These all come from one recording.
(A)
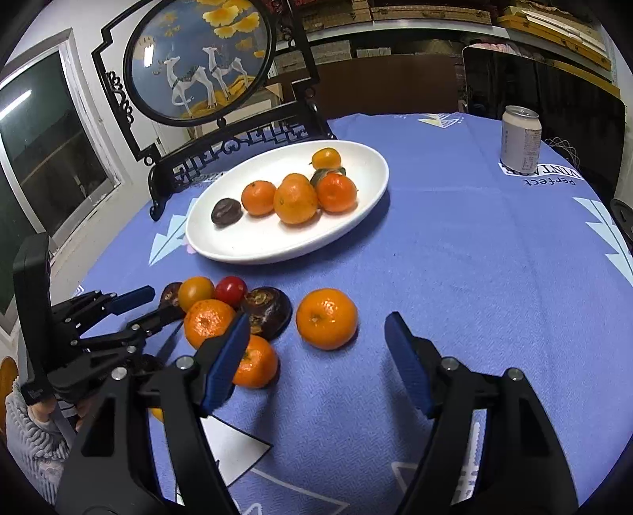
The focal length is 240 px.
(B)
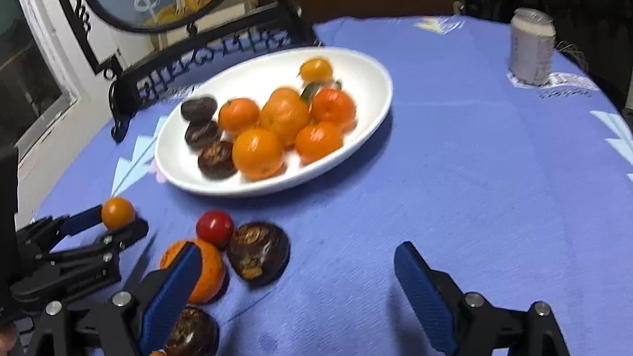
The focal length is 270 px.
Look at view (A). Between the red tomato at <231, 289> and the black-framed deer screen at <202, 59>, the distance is 0.42 metres.
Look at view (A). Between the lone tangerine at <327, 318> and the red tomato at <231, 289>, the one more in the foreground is the lone tangerine.
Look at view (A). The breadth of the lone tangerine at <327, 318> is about 0.04 metres.
